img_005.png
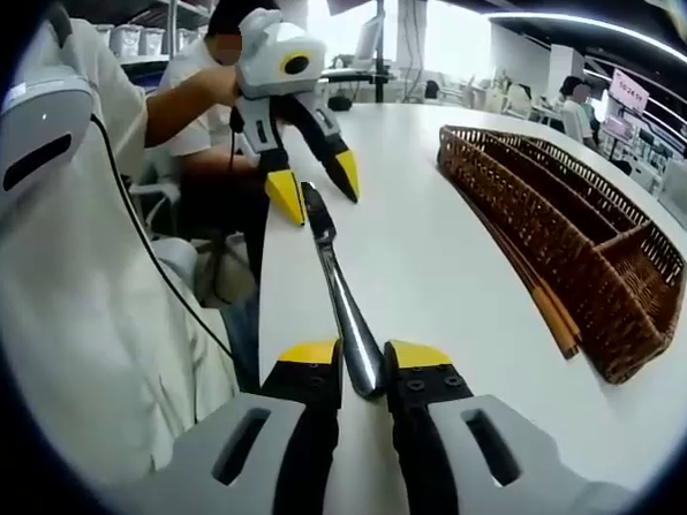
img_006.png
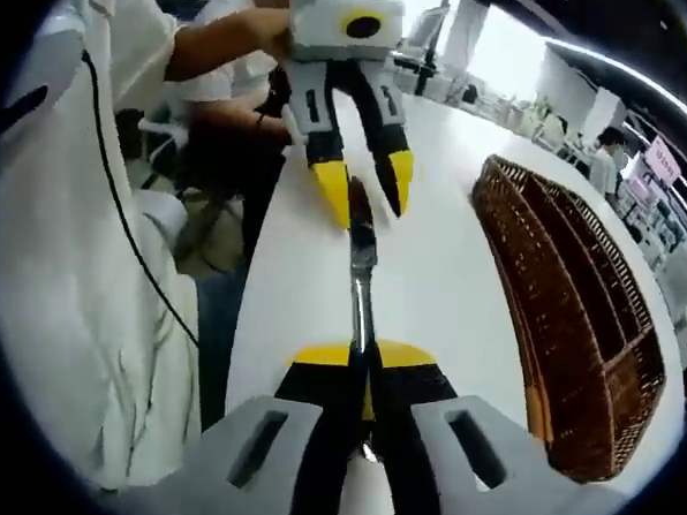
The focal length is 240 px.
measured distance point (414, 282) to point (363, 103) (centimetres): 14.5
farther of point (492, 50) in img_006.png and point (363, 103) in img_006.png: point (492, 50) in img_006.png
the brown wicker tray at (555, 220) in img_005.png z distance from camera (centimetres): 12.7
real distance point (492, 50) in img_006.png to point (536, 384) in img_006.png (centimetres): 465.0
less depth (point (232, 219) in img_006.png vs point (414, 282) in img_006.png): point (414, 282) in img_006.png
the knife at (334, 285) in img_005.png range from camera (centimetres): 15.5
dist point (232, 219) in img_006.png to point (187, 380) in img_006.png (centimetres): 99.0
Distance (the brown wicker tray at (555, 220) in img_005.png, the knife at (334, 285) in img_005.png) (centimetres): 16.6
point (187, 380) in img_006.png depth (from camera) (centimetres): 21.3
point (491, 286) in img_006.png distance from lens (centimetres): 18.3
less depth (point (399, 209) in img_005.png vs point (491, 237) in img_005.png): point (491, 237) in img_005.png
